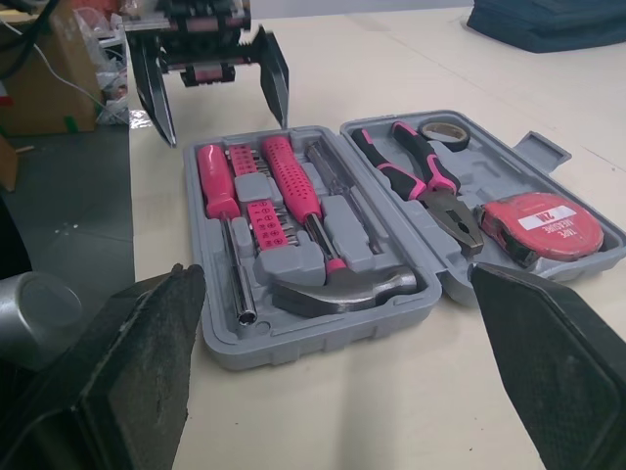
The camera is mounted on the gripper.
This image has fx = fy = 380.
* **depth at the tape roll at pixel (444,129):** 0.345 metres
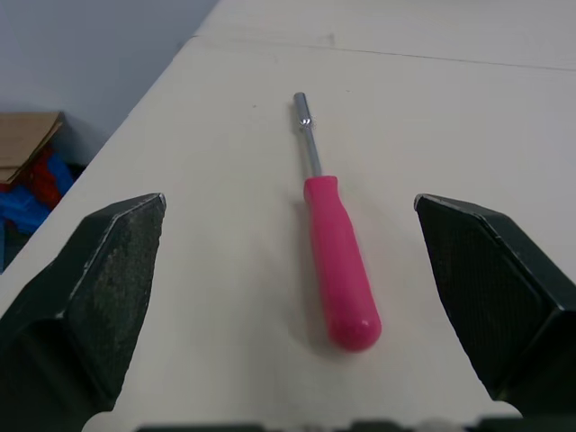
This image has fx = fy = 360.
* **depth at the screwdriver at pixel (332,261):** 0.162 metres
